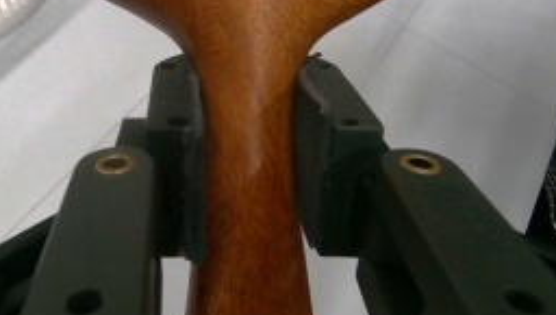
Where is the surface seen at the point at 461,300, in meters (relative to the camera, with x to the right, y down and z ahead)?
(0.020, 0.016, 0.056)

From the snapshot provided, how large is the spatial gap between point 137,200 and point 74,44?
0.720 ft

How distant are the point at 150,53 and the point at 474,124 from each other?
192 millimetres

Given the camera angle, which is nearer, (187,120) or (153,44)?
(187,120)

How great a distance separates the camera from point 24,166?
0.214 metres

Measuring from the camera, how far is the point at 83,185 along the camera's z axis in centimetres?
6.9

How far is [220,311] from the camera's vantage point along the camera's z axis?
0.088m

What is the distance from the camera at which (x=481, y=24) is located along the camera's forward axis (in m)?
0.334

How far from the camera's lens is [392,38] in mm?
309

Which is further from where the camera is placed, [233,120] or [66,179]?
[66,179]

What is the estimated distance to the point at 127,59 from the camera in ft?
0.838

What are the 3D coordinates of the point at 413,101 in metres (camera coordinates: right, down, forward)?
(0.078, -0.033, 0.289)

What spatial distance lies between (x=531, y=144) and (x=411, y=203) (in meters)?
0.254

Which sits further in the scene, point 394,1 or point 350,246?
point 394,1

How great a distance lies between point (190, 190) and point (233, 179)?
1.2 cm

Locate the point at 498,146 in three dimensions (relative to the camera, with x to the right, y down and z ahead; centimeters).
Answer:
(12.4, -0.7, 28.7)

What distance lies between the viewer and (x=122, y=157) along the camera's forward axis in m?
0.076

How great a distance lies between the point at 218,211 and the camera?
9.1 centimetres

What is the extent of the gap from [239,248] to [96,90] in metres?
0.185

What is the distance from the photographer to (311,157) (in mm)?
88

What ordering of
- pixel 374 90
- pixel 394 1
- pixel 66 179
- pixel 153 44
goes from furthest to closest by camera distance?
pixel 394 1, pixel 374 90, pixel 153 44, pixel 66 179

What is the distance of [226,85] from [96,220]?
39mm

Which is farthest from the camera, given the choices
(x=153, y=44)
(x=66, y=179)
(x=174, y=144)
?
(x=153, y=44)
